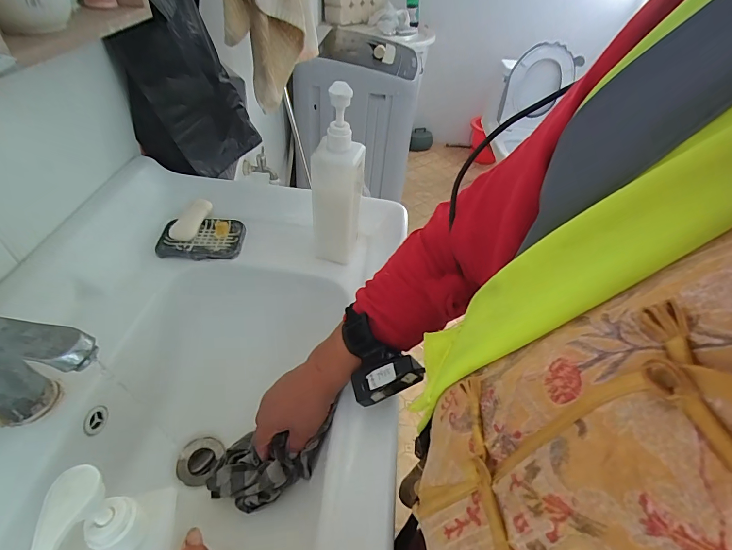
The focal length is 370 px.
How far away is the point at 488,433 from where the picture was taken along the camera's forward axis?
0.591ft

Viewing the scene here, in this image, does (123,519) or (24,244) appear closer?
(123,519)

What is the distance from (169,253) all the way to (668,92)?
1.937 ft

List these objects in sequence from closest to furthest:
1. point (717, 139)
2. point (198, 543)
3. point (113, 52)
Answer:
point (717, 139)
point (198, 543)
point (113, 52)

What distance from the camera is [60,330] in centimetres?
30.6

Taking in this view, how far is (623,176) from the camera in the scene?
0.17m

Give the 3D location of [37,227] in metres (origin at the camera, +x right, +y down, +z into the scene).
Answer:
(-0.548, -0.080, 0.621)

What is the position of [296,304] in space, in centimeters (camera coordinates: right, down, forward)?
(-10.4, 4.5, 55.6)

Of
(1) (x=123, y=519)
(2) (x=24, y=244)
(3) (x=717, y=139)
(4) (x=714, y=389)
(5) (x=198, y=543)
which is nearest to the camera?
(4) (x=714, y=389)

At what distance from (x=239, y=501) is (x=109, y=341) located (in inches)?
10.38

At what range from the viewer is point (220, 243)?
1.939 feet

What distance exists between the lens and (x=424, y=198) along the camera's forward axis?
223.5cm

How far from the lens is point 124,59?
1.751ft

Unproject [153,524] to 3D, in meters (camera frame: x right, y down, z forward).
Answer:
(-0.154, 0.181, 0.270)

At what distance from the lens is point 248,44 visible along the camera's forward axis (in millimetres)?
722

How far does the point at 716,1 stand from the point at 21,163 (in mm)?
771

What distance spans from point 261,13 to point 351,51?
52.42 inches

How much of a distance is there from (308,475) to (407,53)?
1.74 meters

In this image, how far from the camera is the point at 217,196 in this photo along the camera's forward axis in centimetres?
63.6

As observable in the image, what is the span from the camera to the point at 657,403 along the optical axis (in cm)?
11.5

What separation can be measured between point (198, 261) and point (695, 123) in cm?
56.5

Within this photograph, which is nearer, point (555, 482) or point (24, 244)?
point (555, 482)

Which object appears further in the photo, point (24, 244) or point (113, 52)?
point (24, 244)
